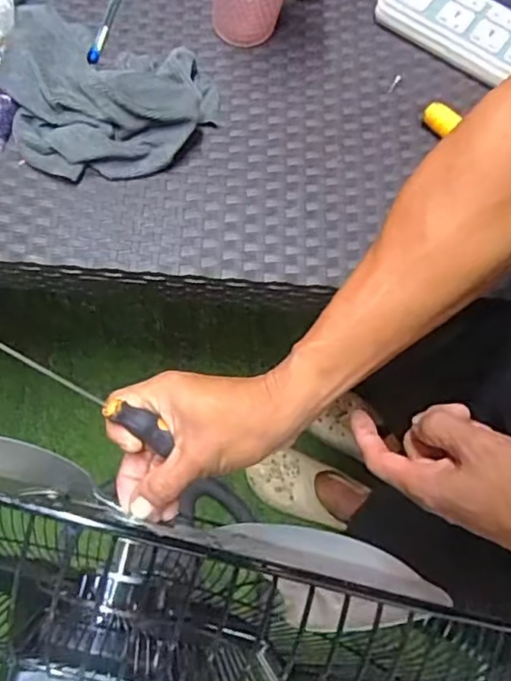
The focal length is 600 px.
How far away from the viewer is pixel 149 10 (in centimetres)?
64.1

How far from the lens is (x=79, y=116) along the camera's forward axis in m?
0.544

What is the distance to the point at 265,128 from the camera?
0.615 meters

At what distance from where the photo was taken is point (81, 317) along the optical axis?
1.235 metres

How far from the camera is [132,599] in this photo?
1.165 ft

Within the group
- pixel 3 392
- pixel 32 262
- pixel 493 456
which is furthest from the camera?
pixel 3 392

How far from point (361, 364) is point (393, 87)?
40.5 cm

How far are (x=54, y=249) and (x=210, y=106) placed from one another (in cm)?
22.3

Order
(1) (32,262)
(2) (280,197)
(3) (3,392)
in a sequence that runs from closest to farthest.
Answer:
(1) (32,262)
(2) (280,197)
(3) (3,392)

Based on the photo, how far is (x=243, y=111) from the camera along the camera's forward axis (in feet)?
2.018

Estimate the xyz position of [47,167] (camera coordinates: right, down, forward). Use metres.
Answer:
(-0.205, -0.171, 0.556)

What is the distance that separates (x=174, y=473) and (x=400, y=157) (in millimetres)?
420

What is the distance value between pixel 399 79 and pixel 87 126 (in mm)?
342

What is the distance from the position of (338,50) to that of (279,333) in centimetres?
69.3

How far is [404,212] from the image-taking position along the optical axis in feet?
1.207

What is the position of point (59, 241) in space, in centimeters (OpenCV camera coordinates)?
(-18.8, -9.5, 54.4)

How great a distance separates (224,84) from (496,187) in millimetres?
375

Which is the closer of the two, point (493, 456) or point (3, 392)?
point (493, 456)

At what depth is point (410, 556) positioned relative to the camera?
2.763ft

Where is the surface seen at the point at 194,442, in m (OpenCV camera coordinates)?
(-0.040, 0.062, 0.370)

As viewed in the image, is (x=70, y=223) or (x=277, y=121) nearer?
(x=70, y=223)

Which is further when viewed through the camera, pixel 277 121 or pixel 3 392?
pixel 3 392

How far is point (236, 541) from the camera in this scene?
1.217ft
